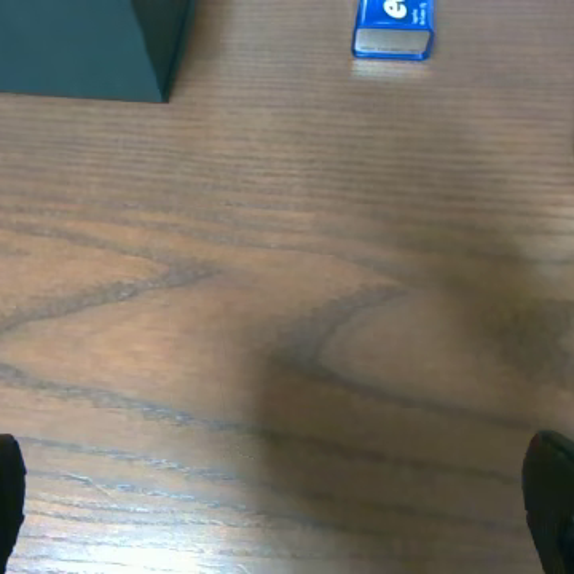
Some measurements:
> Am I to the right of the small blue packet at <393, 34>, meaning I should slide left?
No.
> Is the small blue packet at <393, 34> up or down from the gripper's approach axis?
In the gripper frame, the vertical direction toward the small blue packet at <393, 34> is up.
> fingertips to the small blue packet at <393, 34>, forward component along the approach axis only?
Projected onto the approach axis, the distance from the fingertips to the small blue packet at <393, 34> comes to 207 mm.
